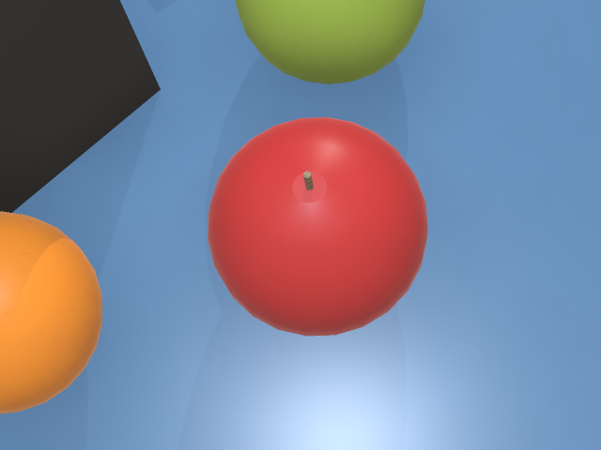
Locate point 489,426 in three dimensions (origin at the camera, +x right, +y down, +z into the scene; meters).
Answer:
(0.071, 0.075, 0.362)

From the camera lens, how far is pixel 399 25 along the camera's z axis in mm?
374

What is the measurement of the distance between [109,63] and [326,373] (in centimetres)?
15.0

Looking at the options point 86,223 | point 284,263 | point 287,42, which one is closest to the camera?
point 284,263

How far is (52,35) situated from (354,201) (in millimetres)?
126

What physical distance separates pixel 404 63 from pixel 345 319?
137 millimetres

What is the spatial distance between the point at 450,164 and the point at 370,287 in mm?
96

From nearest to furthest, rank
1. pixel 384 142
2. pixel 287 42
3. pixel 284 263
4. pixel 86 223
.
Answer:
pixel 284 263 < pixel 384 142 < pixel 287 42 < pixel 86 223

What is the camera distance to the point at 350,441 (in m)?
0.36

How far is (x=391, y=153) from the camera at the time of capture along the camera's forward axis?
339 millimetres

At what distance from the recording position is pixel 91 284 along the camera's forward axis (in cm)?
35.2

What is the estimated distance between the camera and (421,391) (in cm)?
36.9

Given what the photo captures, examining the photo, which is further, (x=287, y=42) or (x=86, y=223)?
(x=86, y=223)

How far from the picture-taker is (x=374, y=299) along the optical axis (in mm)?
331

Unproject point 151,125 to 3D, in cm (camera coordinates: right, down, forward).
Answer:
(-6.5, -4.3, 42.0)

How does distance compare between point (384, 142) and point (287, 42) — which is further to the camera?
point (287, 42)

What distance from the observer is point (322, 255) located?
1.045ft

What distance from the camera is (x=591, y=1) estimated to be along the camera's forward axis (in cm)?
42.3

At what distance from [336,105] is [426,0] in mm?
65

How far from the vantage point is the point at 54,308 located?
1.093 ft

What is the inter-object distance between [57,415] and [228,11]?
7.55 inches

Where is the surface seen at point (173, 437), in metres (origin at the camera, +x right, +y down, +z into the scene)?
(-0.049, 0.082, 0.371)
